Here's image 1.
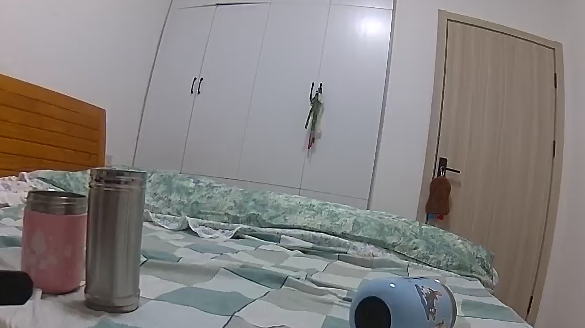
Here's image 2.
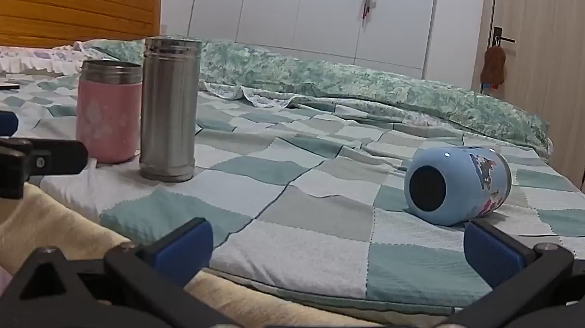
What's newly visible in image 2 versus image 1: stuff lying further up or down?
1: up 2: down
2: down
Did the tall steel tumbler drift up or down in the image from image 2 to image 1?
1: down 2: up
1: down
